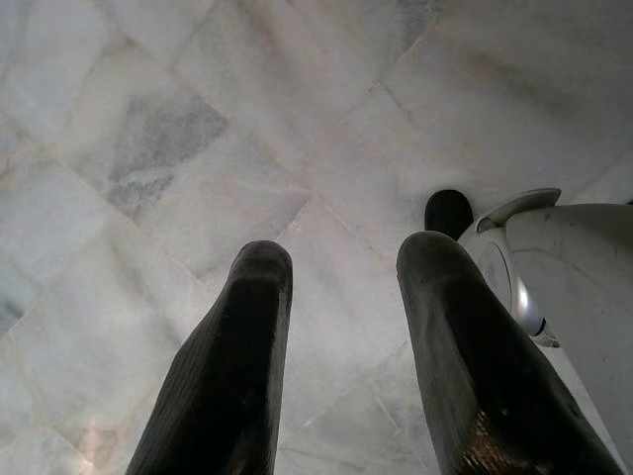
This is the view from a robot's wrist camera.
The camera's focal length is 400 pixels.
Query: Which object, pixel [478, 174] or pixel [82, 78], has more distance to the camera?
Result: pixel [82, 78]
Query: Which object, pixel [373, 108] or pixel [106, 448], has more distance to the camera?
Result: pixel [106, 448]
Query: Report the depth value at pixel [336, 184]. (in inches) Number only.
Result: 24.9
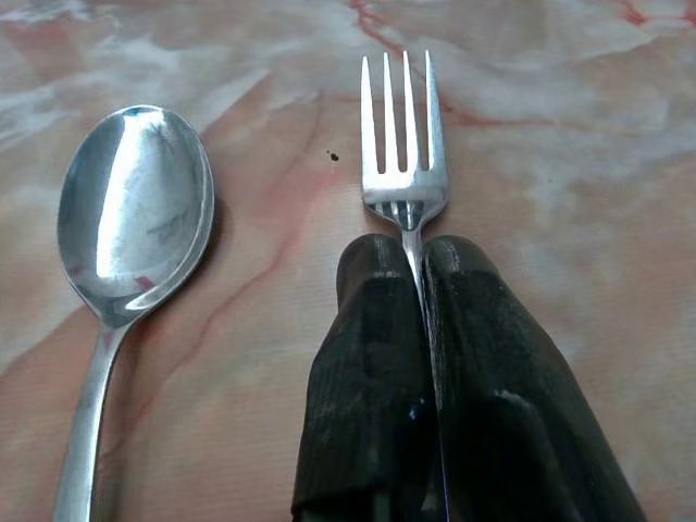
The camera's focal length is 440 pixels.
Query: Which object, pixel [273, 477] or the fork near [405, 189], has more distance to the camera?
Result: fork near [405, 189]
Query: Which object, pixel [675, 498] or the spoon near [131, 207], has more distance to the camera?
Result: spoon near [131, 207]
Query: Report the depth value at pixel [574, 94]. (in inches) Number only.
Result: 5.9
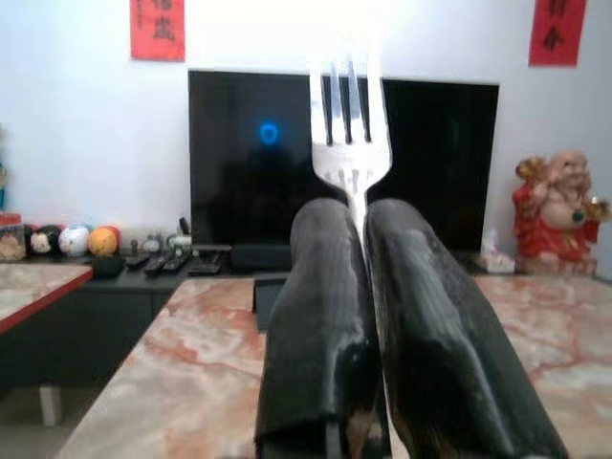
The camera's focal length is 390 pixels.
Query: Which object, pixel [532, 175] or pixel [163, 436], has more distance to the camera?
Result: pixel [532, 175]
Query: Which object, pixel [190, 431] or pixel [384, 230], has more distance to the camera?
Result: pixel [190, 431]
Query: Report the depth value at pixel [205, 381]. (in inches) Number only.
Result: 17.8
